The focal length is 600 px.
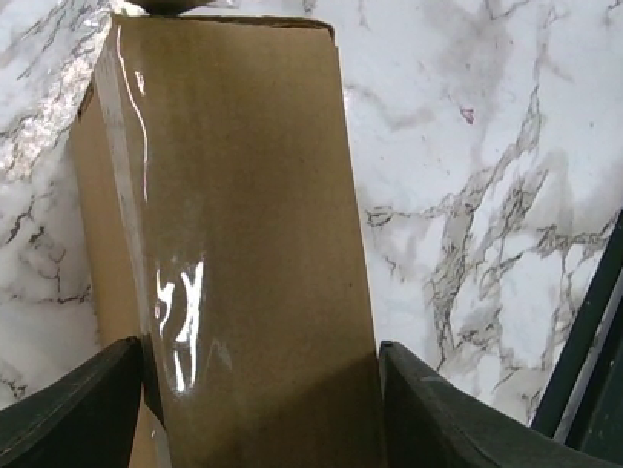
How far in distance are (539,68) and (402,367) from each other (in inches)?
9.10

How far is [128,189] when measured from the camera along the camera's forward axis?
0.375 ft

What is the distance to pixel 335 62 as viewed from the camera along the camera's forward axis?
13.8 centimetres

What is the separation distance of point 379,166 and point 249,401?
15.8 centimetres

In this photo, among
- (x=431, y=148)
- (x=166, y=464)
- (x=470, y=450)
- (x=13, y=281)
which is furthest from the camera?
(x=431, y=148)

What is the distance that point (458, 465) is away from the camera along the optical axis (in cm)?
8.1

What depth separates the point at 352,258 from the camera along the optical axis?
135mm

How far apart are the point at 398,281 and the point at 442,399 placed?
154 mm

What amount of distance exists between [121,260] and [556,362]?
0.783 ft

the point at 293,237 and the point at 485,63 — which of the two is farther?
the point at 485,63

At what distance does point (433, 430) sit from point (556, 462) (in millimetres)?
23

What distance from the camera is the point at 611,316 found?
0.32m

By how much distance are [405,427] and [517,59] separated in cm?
23.4

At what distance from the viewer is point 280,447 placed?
0.12 meters

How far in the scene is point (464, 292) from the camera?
0.893ft

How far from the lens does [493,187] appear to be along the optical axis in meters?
0.28

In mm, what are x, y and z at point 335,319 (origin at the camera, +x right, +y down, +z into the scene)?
(5, 19, 130)

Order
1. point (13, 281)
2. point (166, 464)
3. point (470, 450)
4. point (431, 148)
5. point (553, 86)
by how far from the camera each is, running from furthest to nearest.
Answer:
point (553, 86) → point (431, 148) → point (13, 281) → point (166, 464) → point (470, 450)

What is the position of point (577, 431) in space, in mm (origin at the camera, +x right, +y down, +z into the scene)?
(135, 101, 303)

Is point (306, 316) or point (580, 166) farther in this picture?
point (580, 166)

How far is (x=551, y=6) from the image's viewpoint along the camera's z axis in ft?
1.03

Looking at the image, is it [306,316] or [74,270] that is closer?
[306,316]

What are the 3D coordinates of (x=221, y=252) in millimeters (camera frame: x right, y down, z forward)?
(-18, 4, 119)
